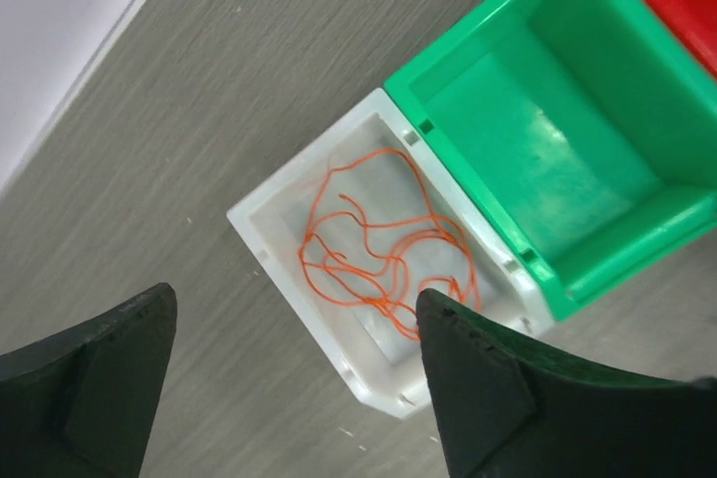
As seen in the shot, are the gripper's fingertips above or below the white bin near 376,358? Above.
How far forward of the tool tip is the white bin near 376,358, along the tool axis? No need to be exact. 5 cm.
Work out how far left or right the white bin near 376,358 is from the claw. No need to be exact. Right by 6 cm.
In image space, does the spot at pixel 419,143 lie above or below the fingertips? Above.
